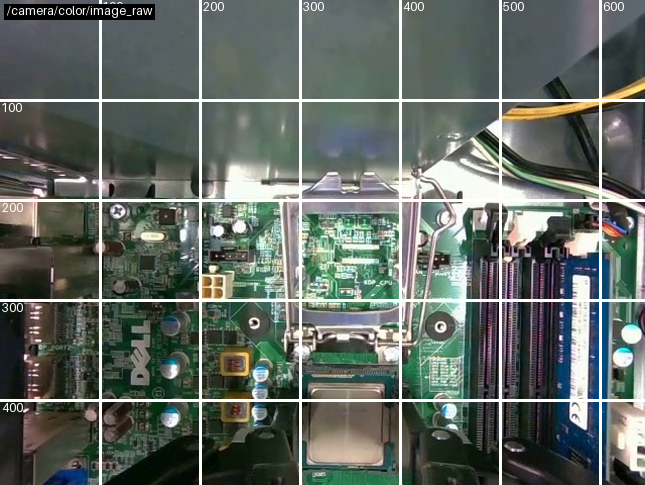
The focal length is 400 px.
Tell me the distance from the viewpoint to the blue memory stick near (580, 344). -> 14.1 cm
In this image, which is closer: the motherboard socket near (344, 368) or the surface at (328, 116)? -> The surface at (328, 116)
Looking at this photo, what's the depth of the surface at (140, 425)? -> 16.1 cm
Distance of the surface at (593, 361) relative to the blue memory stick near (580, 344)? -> 0.8 cm
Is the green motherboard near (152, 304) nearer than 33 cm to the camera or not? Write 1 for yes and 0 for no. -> 1
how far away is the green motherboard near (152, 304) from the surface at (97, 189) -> 5.6 cm
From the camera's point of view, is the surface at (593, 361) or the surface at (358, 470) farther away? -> The surface at (358, 470)
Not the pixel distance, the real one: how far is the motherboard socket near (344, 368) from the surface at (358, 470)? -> 4.1 cm
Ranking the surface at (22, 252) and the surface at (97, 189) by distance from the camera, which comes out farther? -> The surface at (97, 189)
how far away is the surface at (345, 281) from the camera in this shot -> 16.1 cm
